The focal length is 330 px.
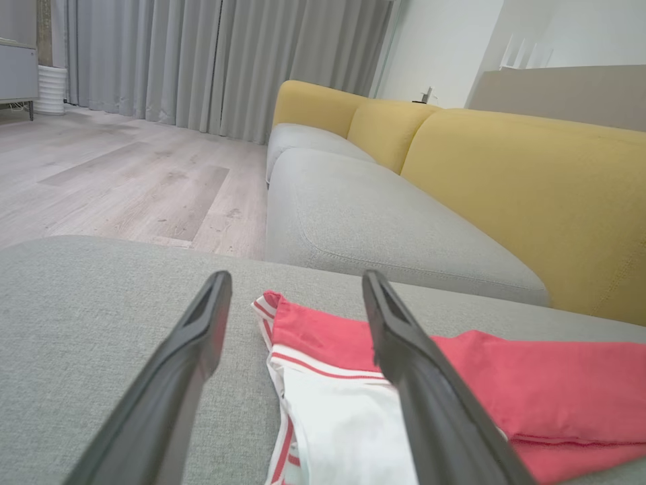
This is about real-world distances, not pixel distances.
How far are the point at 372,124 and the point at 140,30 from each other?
2.471 meters

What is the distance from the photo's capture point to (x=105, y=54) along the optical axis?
9.674 ft

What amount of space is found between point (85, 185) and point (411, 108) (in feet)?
5.243

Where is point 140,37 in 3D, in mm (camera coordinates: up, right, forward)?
(1929, -1704, 2956)

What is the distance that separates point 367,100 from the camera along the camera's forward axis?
8.521 feet

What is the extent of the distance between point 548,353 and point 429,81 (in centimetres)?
229.4

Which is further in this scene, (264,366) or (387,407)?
(264,366)

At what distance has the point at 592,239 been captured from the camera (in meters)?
0.692

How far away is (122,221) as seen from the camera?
1172mm

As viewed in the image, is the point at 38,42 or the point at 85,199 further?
the point at 38,42

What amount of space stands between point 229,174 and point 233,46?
1.798 m

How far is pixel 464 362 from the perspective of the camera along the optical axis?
0.877 ft

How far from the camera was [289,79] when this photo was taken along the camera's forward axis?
3.342 meters

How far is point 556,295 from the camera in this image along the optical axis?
29.00 inches

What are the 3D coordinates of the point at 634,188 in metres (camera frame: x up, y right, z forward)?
(0.100, 0.585, 0.642)

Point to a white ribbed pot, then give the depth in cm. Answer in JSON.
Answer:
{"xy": [49, 91], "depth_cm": 235.3}

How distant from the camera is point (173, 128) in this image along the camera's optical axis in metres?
3.160

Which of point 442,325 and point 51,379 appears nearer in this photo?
point 51,379
